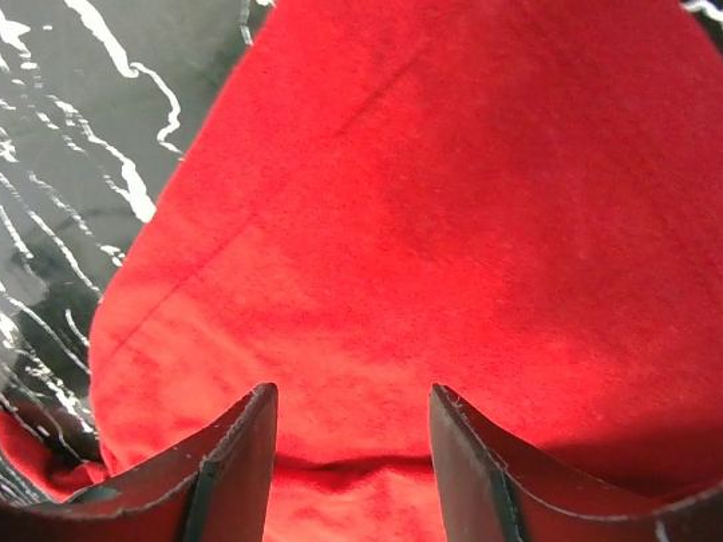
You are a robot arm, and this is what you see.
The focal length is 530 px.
Compared with the jaws, the red cloth near (505,201) is off to the right.
Projected onto the approach axis, the distance from the fingertips to the red cloth near (505,201) comes to three centimetres.
